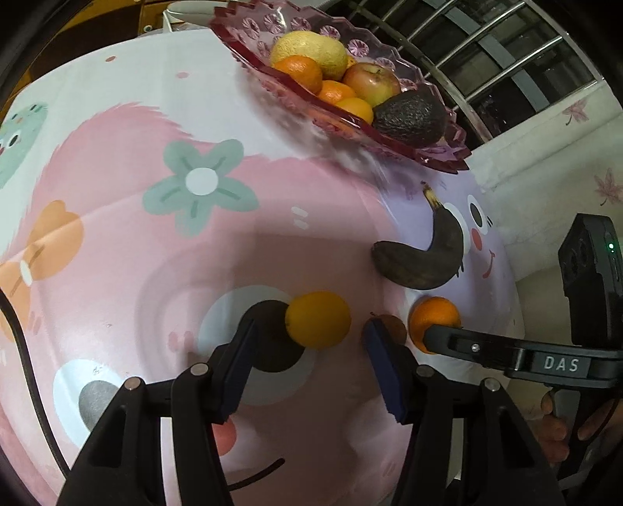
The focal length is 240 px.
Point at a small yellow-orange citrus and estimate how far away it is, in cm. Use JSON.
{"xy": [317, 319], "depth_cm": 11.5}
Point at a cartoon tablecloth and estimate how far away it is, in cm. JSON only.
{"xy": [129, 164], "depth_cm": 11.2}
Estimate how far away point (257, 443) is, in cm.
10.7
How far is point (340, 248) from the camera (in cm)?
16.5
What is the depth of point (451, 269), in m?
0.180
